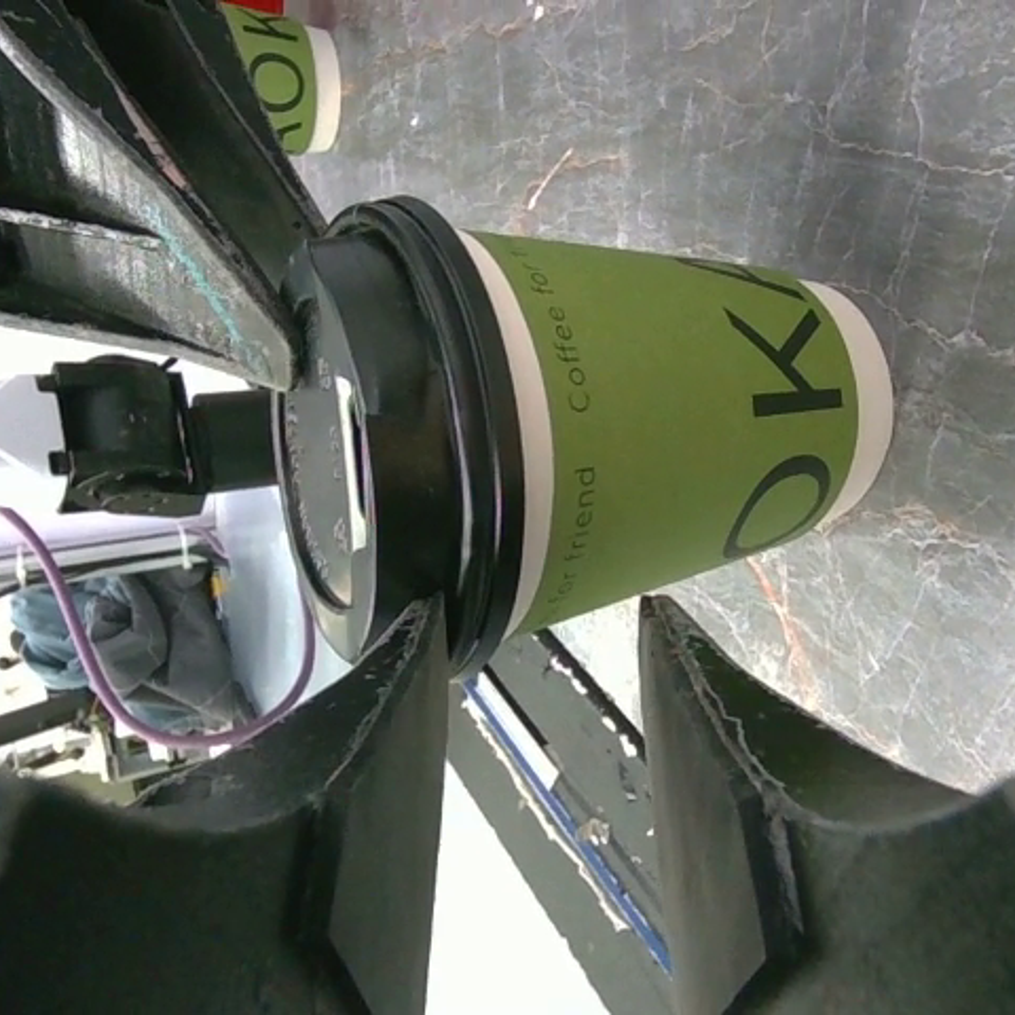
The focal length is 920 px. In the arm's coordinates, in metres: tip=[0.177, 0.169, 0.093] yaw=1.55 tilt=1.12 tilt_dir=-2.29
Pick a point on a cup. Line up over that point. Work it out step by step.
Cup: pixel (665, 423)
Spot straight below the gripper: (550, 613)
Gap right in the picture ≈ -0.003 m
Gap up in the picture ≈ 0.029 m
Picture right, in the arm's axes = (cos(yaw), sin(yaw)) = (cos(1.55), sin(1.55)) = (0.021, 1.000)
Picture up, in the arm's axes = (-sin(yaw), cos(yaw)) = (-1.000, 0.021)
Move = gap right * picture right + gap up * picture up = -0.003 * (0.021, 1.000) + 0.029 * (-1.000, 0.021) = (-0.029, -0.002) m
Goal = tip + move = (0.177, 0.169) + (-0.029, -0.002) = (0.148, 0.167) m
Length of the move = sqrt((-0.029)^2 + (-0.002)^2) = 0.029 m
Lined up already (within 0.02 m)? 0.029 >= 0.02, so no
